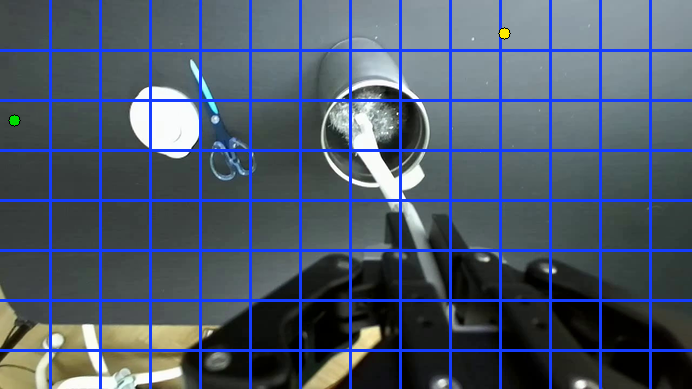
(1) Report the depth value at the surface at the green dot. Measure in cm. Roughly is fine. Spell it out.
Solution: fifty-two centimetres
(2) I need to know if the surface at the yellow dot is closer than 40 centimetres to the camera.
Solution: no
